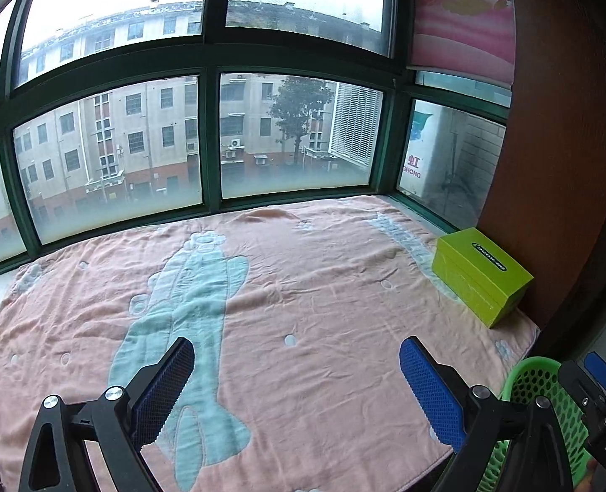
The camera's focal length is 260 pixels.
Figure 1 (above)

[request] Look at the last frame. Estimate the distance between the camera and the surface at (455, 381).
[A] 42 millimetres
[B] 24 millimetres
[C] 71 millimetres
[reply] C
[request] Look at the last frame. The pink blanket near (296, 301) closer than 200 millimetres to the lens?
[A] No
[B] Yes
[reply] A
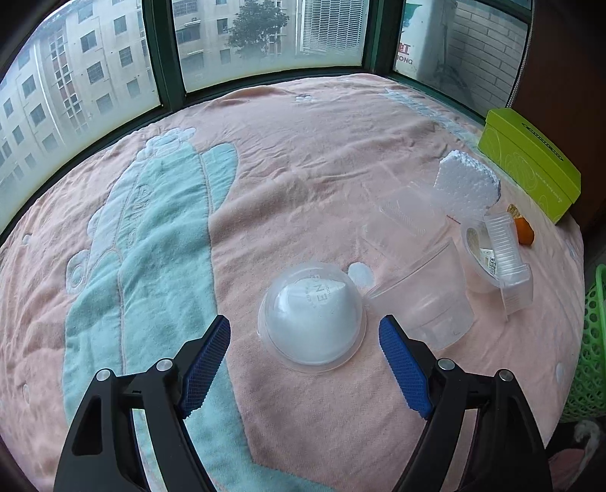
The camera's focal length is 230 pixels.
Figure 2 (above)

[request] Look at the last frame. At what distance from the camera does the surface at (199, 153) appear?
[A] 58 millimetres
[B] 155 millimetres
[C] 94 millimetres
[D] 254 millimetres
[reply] D
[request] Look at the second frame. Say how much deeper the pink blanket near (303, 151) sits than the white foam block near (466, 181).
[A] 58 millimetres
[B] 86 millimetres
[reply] B
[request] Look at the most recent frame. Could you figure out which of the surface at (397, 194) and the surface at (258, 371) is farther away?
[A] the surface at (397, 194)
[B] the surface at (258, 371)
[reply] A
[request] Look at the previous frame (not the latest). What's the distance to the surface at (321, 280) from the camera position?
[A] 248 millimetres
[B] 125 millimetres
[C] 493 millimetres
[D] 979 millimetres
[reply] C
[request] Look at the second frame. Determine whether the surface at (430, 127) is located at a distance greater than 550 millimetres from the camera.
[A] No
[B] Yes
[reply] A
